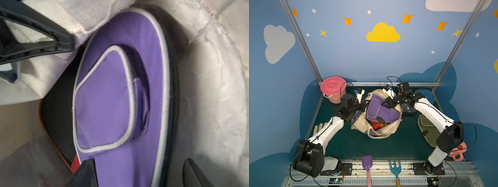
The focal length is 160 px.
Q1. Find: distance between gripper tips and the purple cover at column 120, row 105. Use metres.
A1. About 0.052 metres.

